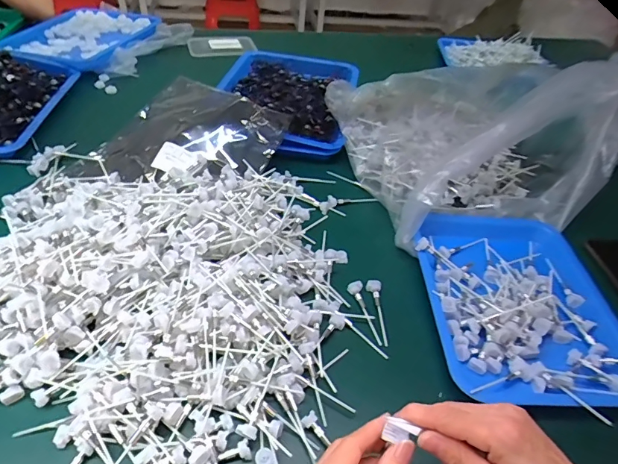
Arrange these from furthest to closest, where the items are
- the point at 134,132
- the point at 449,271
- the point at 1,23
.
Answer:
the point at 1,23, the point at 134,132, the point at 449,271

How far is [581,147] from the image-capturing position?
73.1 centimetres

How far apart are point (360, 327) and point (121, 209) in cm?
34.0

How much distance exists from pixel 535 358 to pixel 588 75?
0.42 metres

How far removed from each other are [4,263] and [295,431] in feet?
1.22

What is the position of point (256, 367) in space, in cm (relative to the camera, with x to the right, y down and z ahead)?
(-5.2, 13.5, 41.7)

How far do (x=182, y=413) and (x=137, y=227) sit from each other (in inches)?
8.89

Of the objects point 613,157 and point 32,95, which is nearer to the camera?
point 613,157

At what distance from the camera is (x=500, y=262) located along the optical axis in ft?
2.00

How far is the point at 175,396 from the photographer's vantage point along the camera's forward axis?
41.2 cm

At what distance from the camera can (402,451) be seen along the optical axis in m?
0.30

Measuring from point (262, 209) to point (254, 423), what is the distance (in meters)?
0.29

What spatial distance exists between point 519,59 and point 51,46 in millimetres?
1322

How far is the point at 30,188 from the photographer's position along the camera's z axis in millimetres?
625

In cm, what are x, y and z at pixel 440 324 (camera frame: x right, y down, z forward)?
(15.8, 11.1, 50.2)

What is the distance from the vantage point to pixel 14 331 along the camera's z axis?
1.440 ft

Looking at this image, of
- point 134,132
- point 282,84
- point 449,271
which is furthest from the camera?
point 282,84

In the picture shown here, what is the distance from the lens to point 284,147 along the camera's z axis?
2.471ft

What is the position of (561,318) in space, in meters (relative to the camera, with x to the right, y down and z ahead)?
(0.326, 0.112, 0.543)

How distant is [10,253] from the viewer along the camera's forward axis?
1.562 ft

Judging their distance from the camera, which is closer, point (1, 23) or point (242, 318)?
point (242, 318)

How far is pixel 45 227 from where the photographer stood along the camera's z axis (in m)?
0.50

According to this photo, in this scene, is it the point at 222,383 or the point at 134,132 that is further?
the point at 134,132
